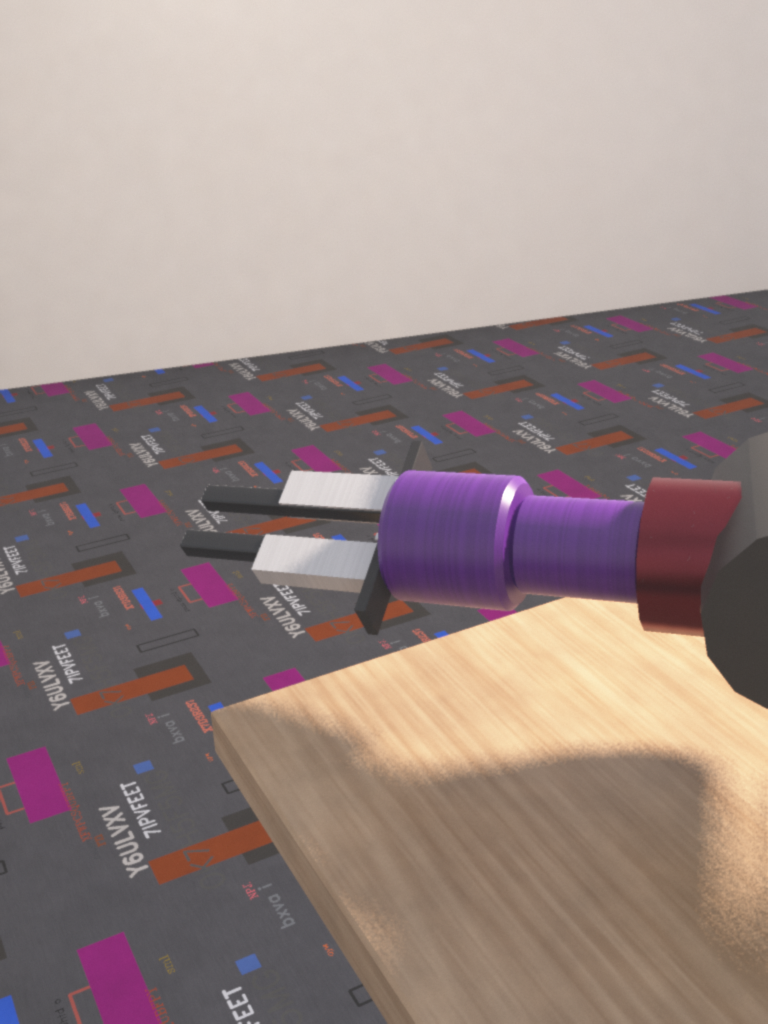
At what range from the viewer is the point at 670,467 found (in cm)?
245.9

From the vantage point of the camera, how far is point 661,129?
3270mm

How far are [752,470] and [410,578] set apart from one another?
165 mm

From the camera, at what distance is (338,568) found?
1.886ft

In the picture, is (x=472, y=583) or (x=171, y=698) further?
(x=171, y=698)

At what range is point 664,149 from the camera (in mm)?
3300

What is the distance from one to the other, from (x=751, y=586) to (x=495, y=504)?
126mm

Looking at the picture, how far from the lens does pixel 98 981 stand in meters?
1.290

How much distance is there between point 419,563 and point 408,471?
0.054 m

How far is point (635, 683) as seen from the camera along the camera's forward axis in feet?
2.049

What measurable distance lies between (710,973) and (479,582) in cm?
19.2

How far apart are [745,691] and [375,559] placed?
0.603 ft

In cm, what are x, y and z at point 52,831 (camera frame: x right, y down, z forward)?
(-43.6, 42.0, 150.9)

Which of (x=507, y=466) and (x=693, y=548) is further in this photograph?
(x=507, y=466)

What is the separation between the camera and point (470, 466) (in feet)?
8.177

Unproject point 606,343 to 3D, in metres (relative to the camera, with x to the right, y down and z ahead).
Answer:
(0.619, -0.469, 3.194)

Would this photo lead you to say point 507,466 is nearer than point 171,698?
No

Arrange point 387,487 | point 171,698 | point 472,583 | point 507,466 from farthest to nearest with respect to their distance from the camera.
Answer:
point 507,466 → point 171,698 → point 387,487 → point 472,583

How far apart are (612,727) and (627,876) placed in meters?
0.105

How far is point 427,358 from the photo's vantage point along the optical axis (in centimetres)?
312.4

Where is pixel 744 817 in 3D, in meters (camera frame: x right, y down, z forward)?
(0.166, 0.141, 0.529)

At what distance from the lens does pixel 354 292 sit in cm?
319.1

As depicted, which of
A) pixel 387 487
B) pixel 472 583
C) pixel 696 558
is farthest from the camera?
pixel 387 487
